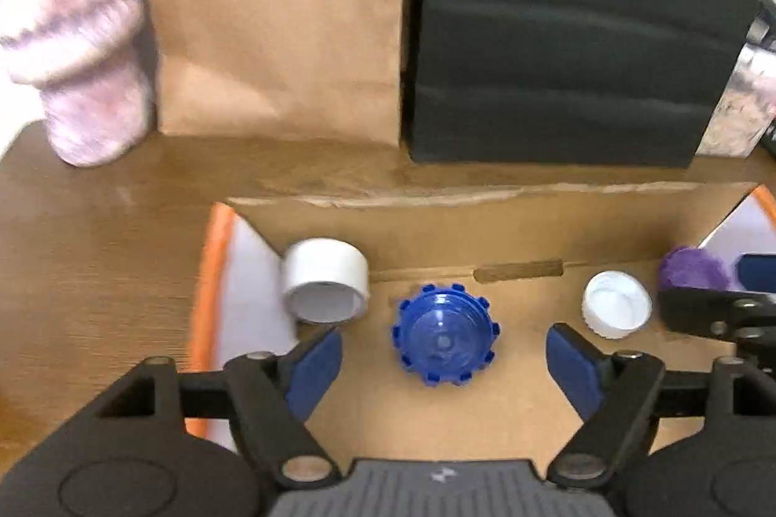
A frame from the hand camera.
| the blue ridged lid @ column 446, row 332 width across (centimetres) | 5.6 |
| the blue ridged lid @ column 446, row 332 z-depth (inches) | 9.3 |
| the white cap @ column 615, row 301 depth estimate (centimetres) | 26.3 |
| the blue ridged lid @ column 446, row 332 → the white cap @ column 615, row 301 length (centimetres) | 10.6 |
